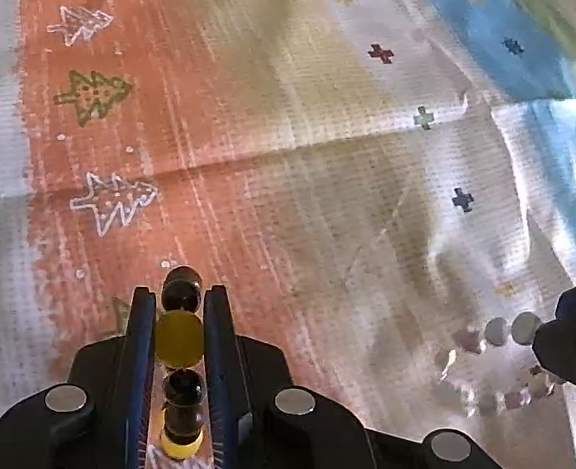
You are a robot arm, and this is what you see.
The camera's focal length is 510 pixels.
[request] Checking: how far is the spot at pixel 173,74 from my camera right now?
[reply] 11.1 inches
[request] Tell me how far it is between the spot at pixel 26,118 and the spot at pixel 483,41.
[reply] 13.5 inches
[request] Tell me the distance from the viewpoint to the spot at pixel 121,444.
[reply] 2.9 inches
